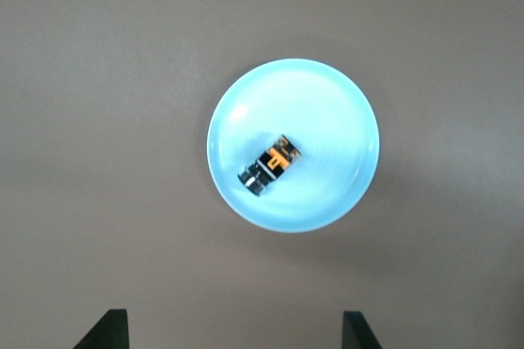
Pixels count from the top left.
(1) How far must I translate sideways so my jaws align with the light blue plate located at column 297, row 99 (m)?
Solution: right: 0.053 meters
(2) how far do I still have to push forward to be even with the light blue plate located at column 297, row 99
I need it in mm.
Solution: 247 millimeters
